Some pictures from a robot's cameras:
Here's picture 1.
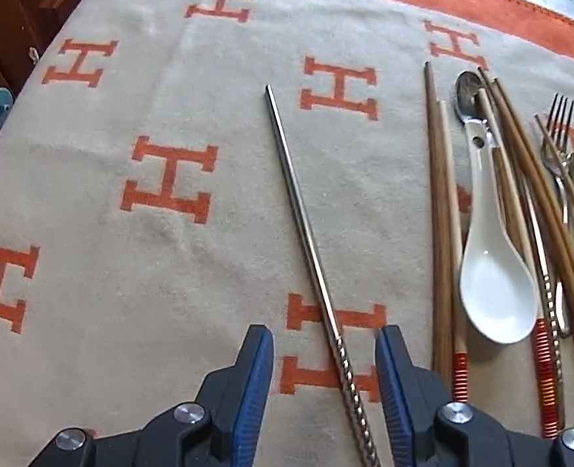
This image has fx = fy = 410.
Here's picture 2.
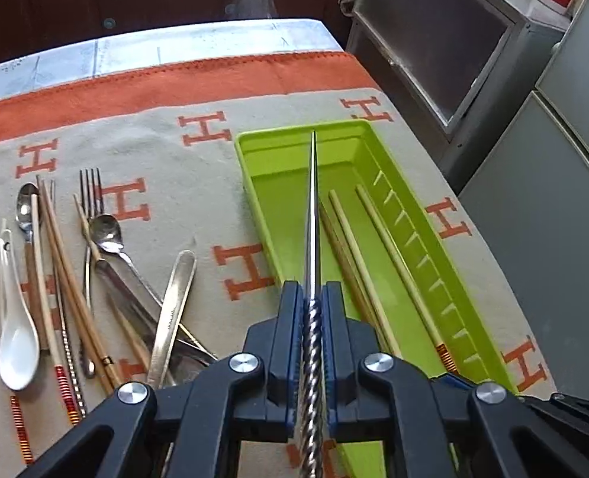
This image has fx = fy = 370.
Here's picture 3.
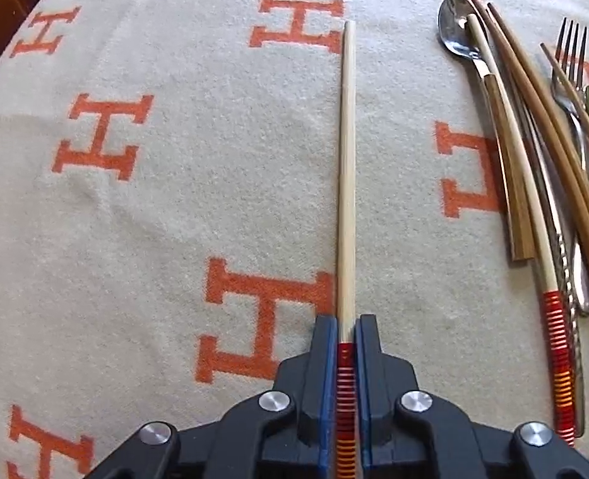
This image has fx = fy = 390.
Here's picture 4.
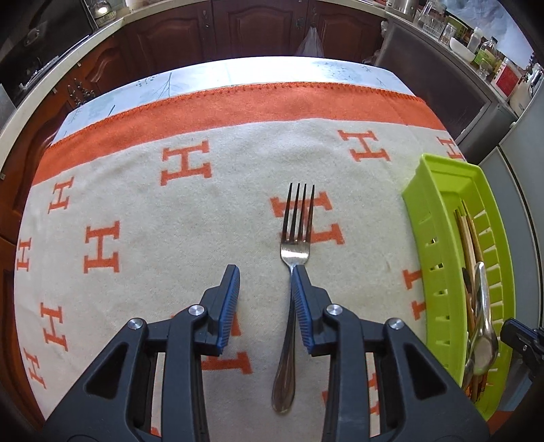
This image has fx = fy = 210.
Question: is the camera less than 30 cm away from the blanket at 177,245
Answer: Yes.

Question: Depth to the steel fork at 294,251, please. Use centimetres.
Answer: Approx. 14.2 cm.

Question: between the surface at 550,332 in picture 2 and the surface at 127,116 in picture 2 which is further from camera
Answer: The surface at 550,332 in picture 2.

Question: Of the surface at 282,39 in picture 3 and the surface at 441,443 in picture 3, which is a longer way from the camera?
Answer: The surface at 282,39 in picture 3.

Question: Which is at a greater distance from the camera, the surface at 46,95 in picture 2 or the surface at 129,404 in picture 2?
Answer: The surface at 46,95 in picture 2.

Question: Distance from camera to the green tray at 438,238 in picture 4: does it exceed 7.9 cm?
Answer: Yes.

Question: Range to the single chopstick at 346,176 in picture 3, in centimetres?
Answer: Approx. 14.7 cm.

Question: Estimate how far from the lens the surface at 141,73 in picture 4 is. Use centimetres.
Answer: Approx. 62.5 cm.

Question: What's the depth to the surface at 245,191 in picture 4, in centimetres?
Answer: Approx. 16.1 cm.

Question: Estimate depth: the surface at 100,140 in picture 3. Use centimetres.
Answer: Approx. 15.9 cm.

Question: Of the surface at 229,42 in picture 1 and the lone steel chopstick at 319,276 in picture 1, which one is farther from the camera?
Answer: The surface at 229,42 in picture 1.

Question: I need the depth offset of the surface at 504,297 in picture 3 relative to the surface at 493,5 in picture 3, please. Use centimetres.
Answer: Approx. -3.5 cm.

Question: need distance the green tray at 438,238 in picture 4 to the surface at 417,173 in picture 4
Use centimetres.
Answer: Approx. 5.6 cm.

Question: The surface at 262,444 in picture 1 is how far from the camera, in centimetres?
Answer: Approx. 15.4 cm.

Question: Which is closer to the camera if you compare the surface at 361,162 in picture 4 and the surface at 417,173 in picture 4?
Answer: The surface at 417,173 in picture 4.

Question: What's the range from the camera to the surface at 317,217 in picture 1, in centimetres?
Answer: Approx. 19.6 cm.

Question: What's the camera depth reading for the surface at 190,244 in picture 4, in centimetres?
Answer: Approx. 14.2 cm.

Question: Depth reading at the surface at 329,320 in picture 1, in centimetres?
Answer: Approx. 17.5 cm.

